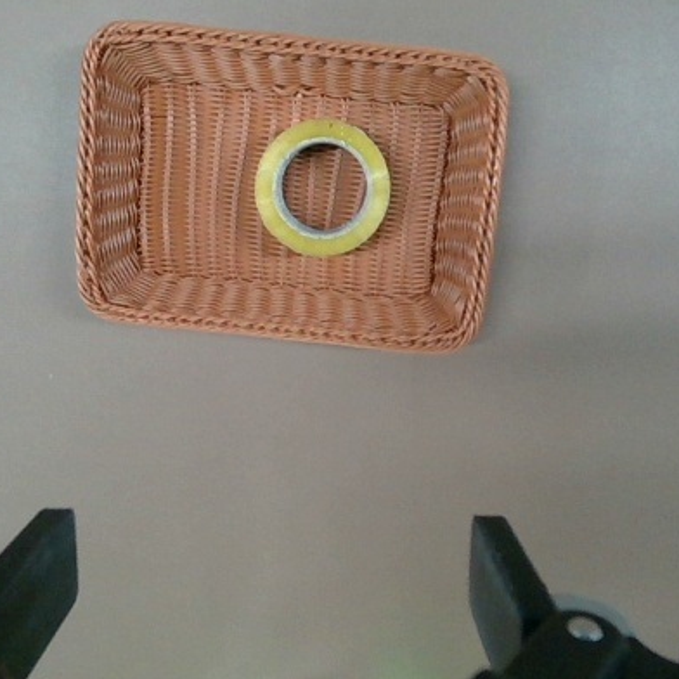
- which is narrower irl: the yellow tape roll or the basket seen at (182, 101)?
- the yellow tape roll
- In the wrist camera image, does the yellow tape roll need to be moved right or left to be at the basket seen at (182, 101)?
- left
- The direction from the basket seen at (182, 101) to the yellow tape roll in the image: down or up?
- down
